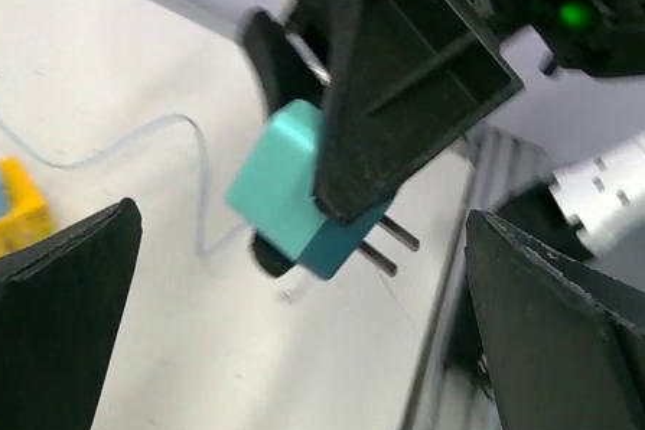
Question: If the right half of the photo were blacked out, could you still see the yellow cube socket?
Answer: yes

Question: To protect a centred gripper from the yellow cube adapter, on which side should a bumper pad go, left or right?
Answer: left

